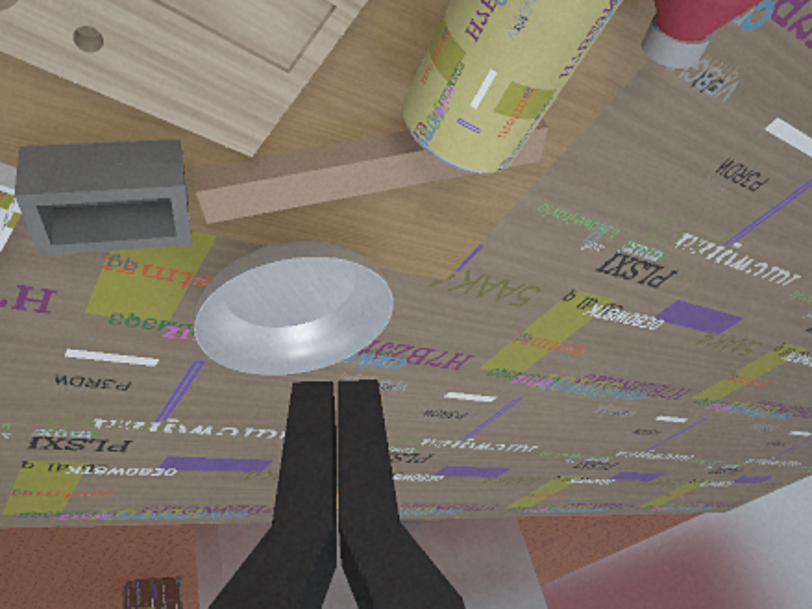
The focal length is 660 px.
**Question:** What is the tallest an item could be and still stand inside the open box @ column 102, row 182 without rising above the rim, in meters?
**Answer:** 0.028

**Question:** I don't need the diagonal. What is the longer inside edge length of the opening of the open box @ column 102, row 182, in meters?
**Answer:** 0.065

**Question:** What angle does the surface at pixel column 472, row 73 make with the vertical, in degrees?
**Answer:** 42

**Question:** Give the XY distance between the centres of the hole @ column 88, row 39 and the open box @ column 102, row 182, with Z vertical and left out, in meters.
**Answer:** 0.095

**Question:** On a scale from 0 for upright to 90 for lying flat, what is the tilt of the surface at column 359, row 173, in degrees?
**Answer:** 89

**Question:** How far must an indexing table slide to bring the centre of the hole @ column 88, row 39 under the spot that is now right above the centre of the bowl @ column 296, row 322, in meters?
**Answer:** 0.225

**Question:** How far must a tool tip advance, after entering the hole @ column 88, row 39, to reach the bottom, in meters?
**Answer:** 0.011

